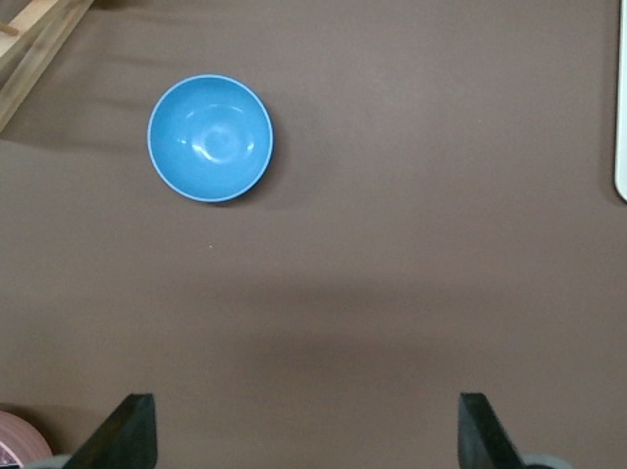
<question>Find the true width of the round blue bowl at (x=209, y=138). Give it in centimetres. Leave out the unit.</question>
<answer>13.2</answer>
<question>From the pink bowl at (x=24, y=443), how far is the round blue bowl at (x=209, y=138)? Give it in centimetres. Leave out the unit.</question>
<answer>39.9</answer>
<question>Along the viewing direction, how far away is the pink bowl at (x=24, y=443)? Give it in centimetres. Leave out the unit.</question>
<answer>56.6</answer>
